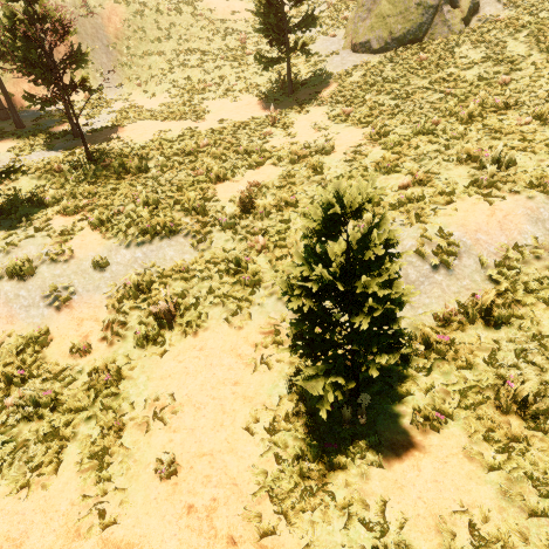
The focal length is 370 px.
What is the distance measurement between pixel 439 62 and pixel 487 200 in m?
10.3

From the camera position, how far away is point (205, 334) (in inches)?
310

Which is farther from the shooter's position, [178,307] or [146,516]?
[178,307]

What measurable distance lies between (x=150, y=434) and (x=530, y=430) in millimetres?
5597

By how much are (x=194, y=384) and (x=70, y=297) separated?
4236 millimetres

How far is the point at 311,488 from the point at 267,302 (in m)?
3.86

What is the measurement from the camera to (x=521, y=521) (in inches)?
171

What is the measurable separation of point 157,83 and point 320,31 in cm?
1000

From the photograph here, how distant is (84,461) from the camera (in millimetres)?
5838

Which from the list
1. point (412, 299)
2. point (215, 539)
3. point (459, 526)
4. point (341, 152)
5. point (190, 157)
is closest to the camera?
point (459, 526)

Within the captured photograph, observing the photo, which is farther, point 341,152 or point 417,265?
point 341,152

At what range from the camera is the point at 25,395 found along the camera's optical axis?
22.8ft

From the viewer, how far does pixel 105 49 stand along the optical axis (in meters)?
23.4

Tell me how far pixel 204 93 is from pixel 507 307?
757 inches

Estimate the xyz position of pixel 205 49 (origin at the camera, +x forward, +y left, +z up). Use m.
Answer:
(23.31, 4.37, 14.09)

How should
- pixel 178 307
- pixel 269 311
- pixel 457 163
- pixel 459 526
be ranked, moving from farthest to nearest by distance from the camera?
pixel 457 163 → pixel 178 307 → pixel 269 311 → pixel 459 526

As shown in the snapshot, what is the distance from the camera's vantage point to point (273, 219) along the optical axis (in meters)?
9.94

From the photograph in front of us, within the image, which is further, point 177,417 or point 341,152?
point 341,152

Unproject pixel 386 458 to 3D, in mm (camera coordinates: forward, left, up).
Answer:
(5205, -1533, -2522)

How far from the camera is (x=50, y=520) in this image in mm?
5204

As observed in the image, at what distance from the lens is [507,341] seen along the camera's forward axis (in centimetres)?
611

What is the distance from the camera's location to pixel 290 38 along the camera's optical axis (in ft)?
75.3

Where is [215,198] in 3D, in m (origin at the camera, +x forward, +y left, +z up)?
(10.99, 1.75, 2.25)
